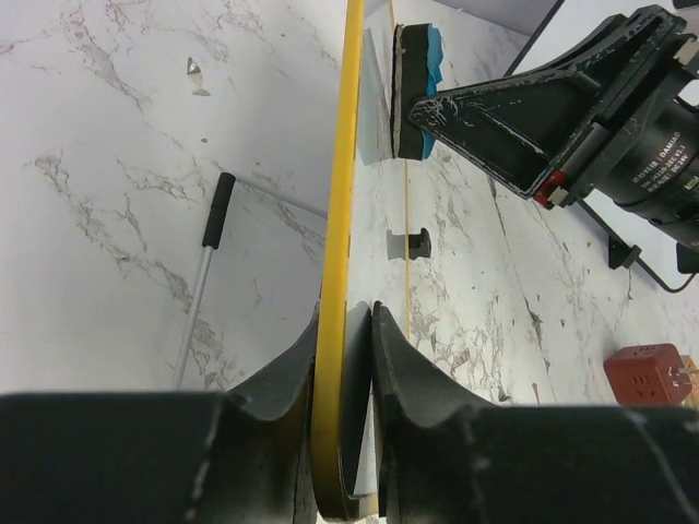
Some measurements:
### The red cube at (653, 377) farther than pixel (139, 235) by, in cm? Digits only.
19.0

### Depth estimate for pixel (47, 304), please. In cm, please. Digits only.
22.2

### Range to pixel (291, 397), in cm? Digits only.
7.4

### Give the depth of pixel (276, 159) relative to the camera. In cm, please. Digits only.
32.4

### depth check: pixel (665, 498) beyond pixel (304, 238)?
no

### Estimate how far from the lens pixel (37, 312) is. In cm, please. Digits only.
21.8

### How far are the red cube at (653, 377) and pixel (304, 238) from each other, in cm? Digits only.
39.9

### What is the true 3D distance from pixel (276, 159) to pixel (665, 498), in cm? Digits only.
32.0

